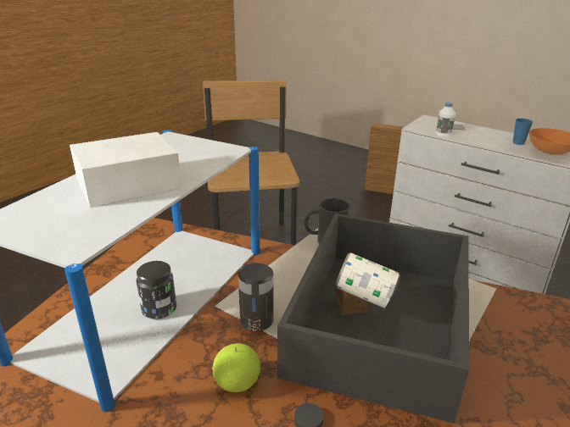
Which of the surface at [0, 299] and the can at [367, 280] is at the front, depth-wise?
=> the can at [367, 280]
Find the distance between the surface at [523, 219] and the camera.
=> about 193.7 cm
What's the range from the camera to the surface at [313, 224]?
=> about 286.0 cm
